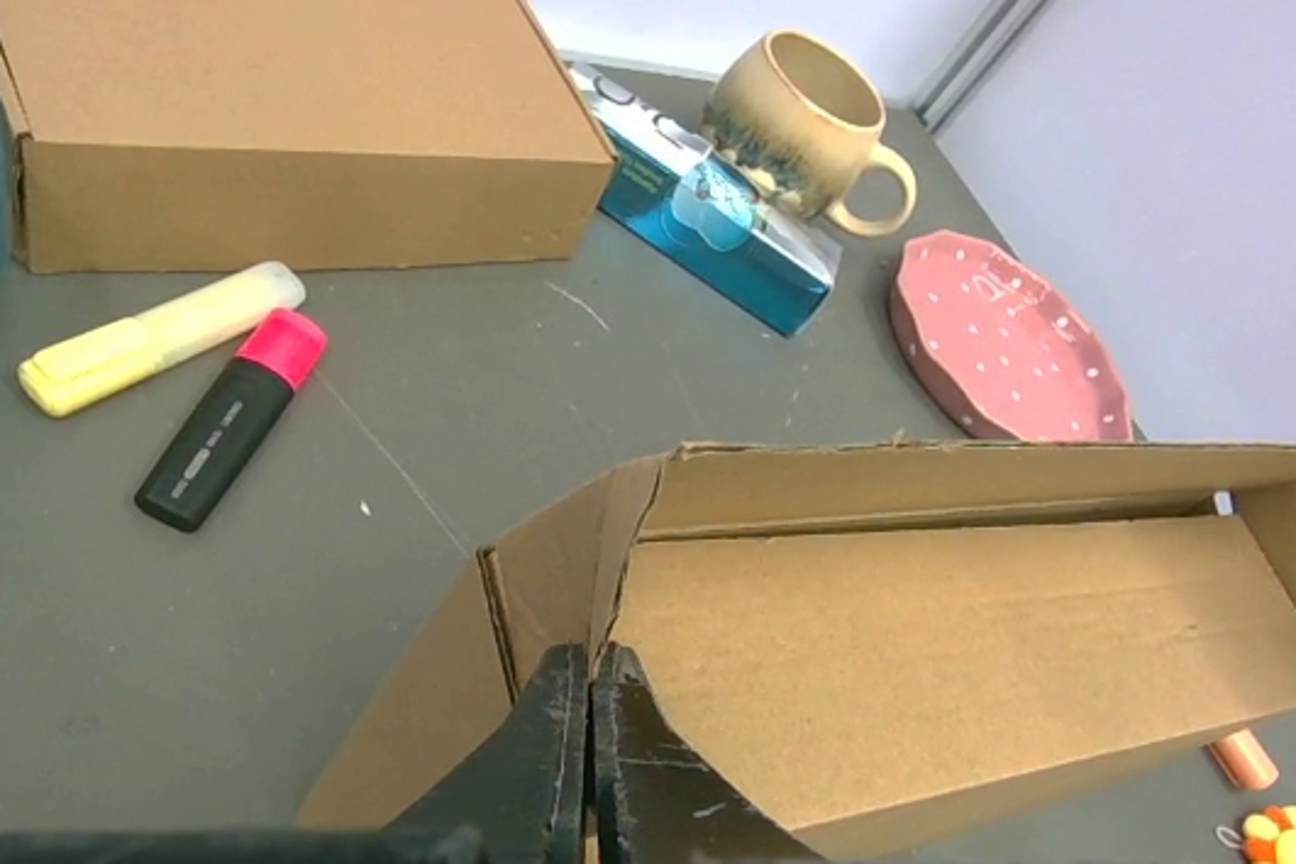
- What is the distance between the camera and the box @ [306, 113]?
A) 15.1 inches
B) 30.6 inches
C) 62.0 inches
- A
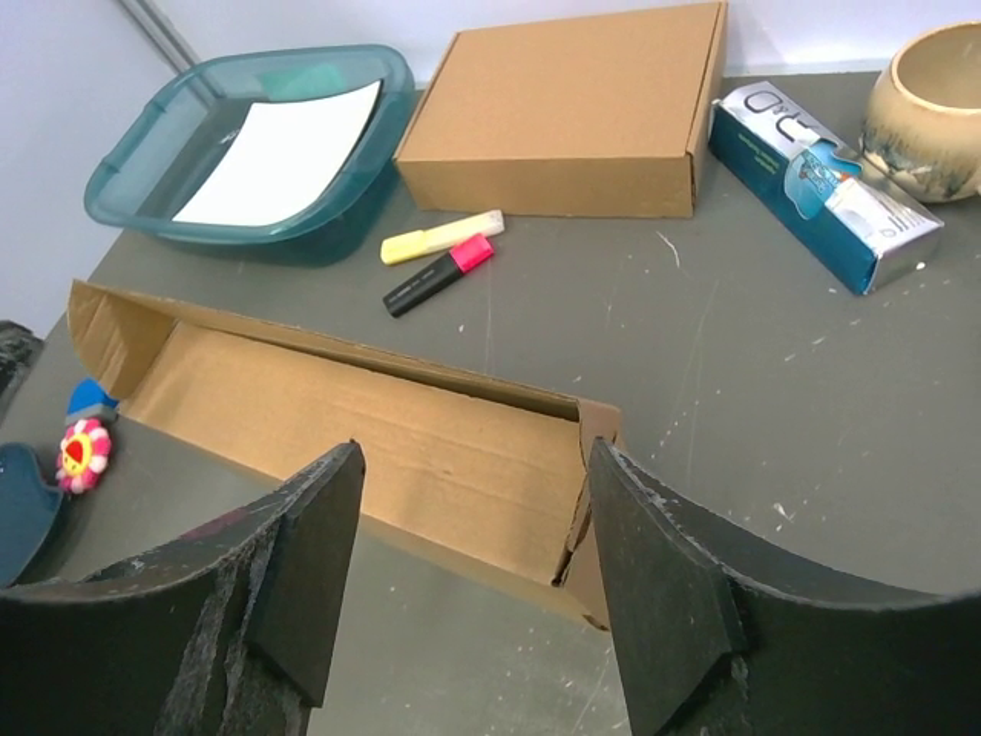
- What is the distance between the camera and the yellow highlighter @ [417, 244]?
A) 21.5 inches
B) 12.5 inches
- A
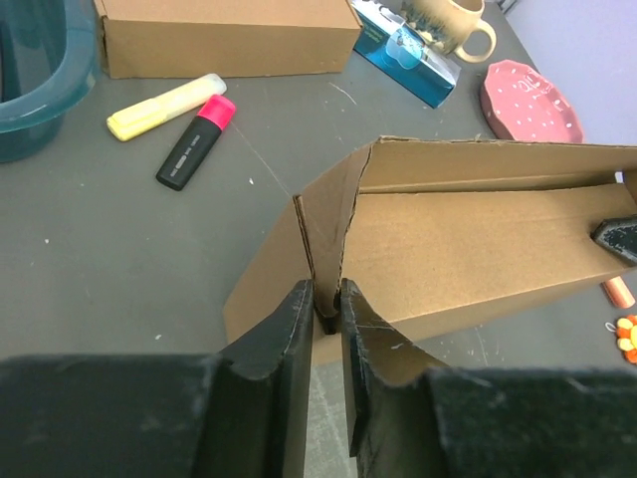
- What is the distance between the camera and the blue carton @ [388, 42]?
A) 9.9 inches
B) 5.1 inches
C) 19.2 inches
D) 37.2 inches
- C
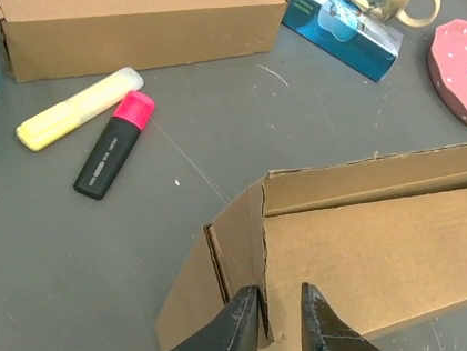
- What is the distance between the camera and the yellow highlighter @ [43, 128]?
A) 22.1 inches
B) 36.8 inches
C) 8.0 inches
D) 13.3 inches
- D
